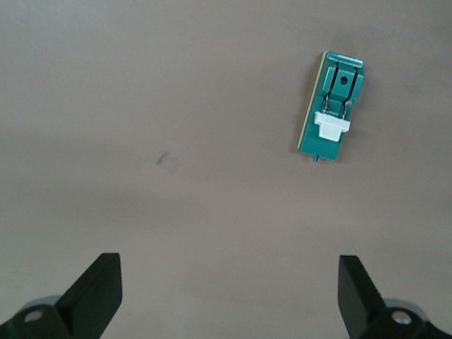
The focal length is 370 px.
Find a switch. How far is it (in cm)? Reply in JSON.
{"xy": [334, 107], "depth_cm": 41.7}
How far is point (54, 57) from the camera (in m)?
0.443
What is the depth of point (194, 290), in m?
0.482
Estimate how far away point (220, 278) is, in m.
0.480
